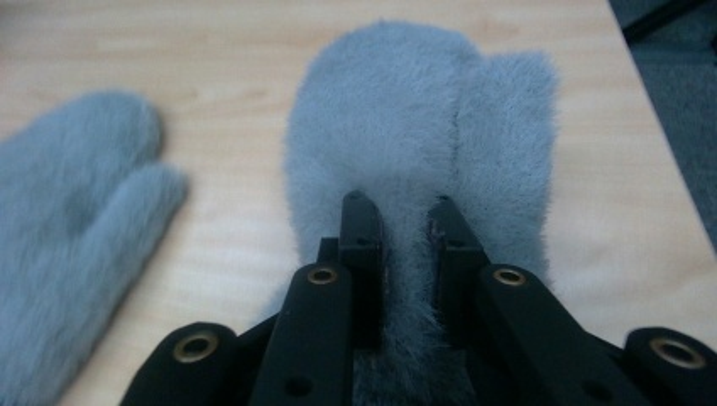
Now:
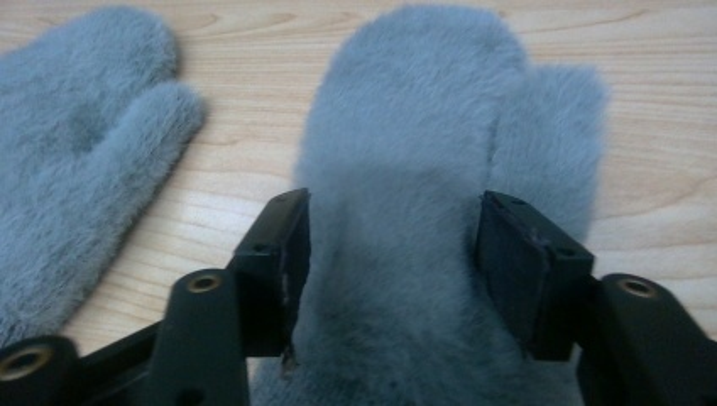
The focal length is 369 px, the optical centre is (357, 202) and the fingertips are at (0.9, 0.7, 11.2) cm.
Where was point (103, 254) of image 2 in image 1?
[95, 332]
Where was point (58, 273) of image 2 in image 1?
[55, 352]
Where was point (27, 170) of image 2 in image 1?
[27, 257]
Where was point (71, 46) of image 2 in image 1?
[64, 133]
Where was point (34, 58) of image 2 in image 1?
[30, 146]
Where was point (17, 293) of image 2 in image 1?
[19, 374]
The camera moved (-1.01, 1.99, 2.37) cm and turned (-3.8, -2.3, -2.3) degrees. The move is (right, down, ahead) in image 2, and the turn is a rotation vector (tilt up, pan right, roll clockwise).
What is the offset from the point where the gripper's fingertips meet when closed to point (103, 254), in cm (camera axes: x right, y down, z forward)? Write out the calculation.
In image 1: (95, 332)
Lens distortion: small
Without the rotation = (95, 332) rotated by (3.8, 2.3, 2.3) degrees = (117, 292)
Disparity in y = 292 − 254 = 38 px
Pixels from centre = 292 − 202 = 90 px
Depth = (focal length × move down − pixels from centre × move ahead) ÷ disparity = (369 × 1.99 − 90 × 2.37) ÷ 38 = (734.31 − 213.3) ÷ 38 = 521.01 ÷ 38 = 13.7 cm
Right of the camera = (x − centre x) × depth ÷ focal length = (103 − 357) × 13.7 ÷ 369 = -9.4 cm
Down from the camera = (y − centre y) × depth ÷ focal length = (254 − 202) × 13.7 ÷ 369 = 1.9 cm
Offset = (right, down, depth) − fingertips = (-9.4, 1.9, 13.7) − (0.9, 0.7, 11.2) = (-10.3, 1.2, 2.5) cm
Is that point where the fingertips would close? no
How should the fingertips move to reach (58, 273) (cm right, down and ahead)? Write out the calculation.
In image 1: (55, 352)
Lens distortion: small
Without the rotation = (55, 352) rotated by (3.8, 2.3, 2.3) degrees = (80, 309)
Disparity in y = 309 − 273 = 36 px
Pixels from centre = 309 − 202 = 107 px
Depth = (focal length × move down − pixels from centre × move ahead) ÷ disparity = (369 × 1.99 − 107 × 2.37) ÷ 36 = (734.31 − 253.59) ÷ 36 = 480.72 ÷ 36 = 13.4 cm
Right of the camera = (x − centre x) × depth ÷ focal length = (58 − 357) × 13.4 ÷ 369 = -10.9 cm
Down from the camera = (y − centre y) × depth ÷ focal length = (273 − 202) × 13.4 ÷ 369 = 2.6 cm
Offset = (right, down, depth) − fingertips = (-10.9, 2.6, 13.4) − (0.9, 0.7, 11.2) = (-11.8, 1.9, 2.2) cm
Is that point where the fingertips would close? no
